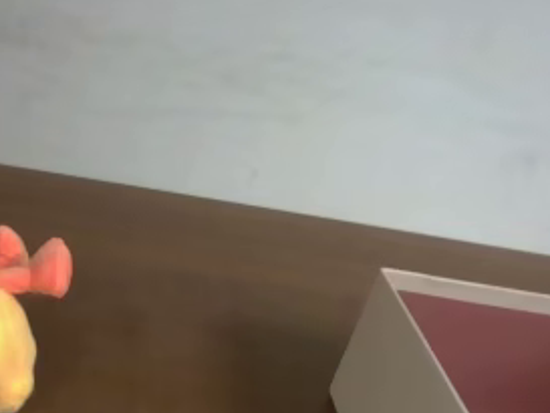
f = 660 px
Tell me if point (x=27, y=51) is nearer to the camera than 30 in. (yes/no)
yes

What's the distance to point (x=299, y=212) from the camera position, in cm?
66.3 cm

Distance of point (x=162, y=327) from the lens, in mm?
422 mm

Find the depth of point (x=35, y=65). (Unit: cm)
55.0 cm

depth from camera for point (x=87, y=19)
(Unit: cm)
54.6 cm

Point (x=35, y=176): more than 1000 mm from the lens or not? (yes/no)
no

